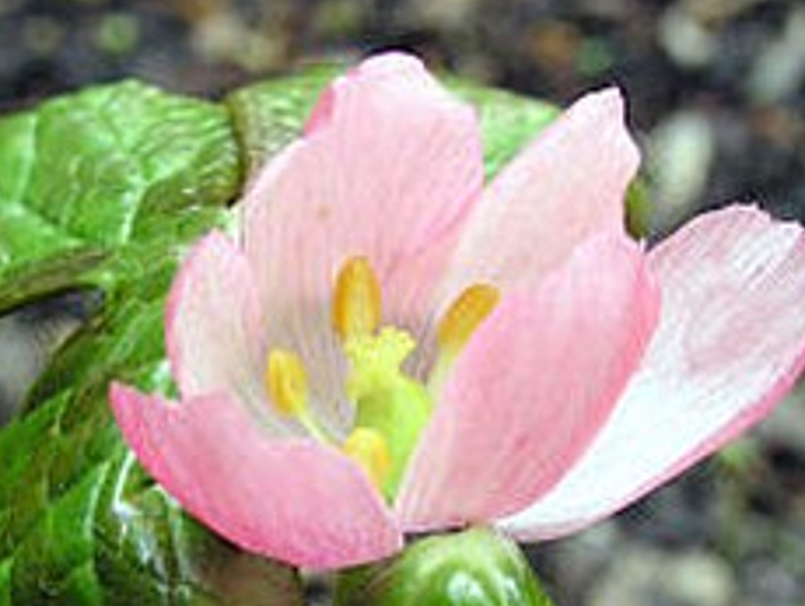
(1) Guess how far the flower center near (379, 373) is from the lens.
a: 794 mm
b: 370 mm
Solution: b: 370 mm
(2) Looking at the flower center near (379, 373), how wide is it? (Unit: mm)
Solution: 18 mm.
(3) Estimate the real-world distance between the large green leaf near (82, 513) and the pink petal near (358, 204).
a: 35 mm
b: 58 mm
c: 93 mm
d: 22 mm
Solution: a: 35 mm
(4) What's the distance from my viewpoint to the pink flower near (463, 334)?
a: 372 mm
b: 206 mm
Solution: a: 372 mm
